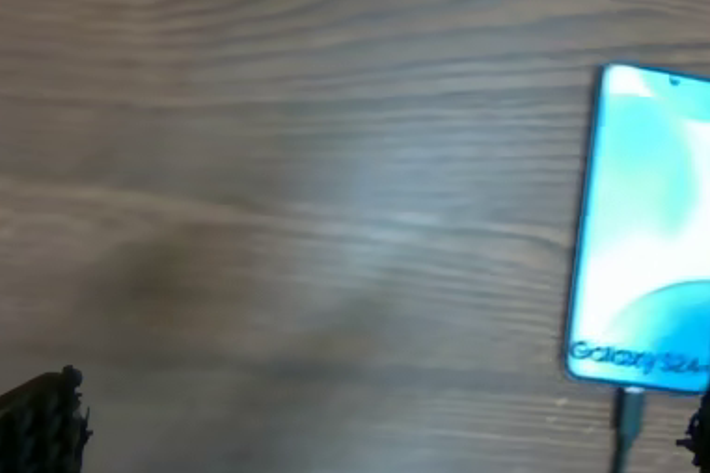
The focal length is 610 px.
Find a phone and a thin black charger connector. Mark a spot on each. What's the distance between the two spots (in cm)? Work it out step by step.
Phone: at (658, 192), depth ≈ 29.9 cm
Thin black charger connector: at (628, 397), depth ≈ 29.4 cm
Difference in the image plane ≈ 10.1 cm
Depth difference = 29.9 - 29.4 = 0.5 cm
Distance = √(difference in the image plane² + depth difference²) = √(10.1² + 0.5²) = 10.1 cm
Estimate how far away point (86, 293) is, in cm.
27.5
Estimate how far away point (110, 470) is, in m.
0.271
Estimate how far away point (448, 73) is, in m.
0.300
